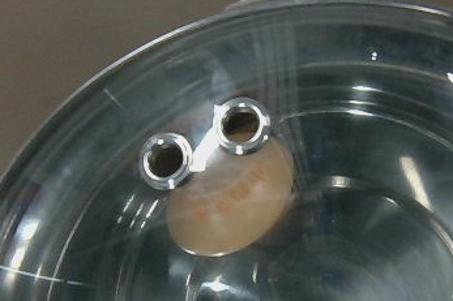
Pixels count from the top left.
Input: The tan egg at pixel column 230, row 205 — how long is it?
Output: 2.3 inches.
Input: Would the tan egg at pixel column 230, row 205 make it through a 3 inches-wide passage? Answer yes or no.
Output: Yes.
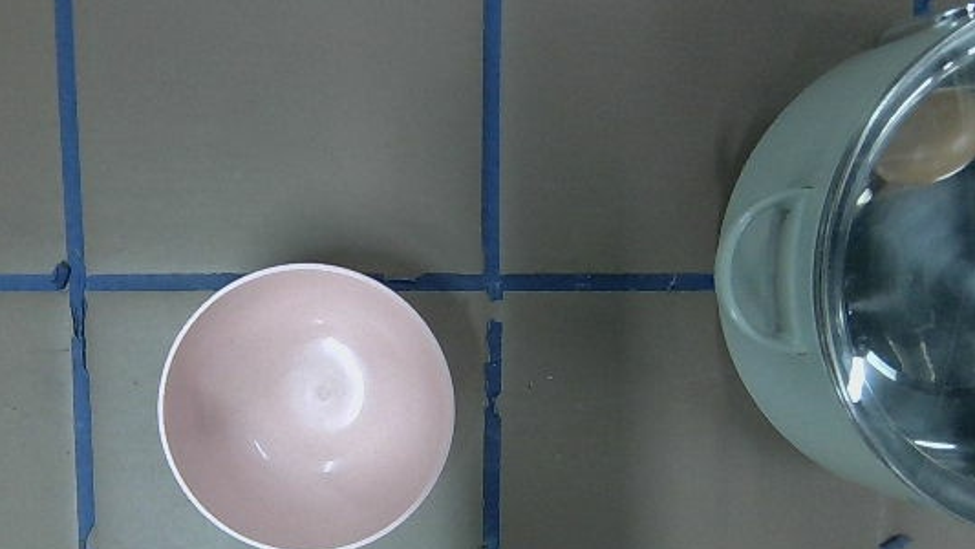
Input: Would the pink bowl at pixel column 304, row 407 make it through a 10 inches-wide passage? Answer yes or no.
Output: Yes.
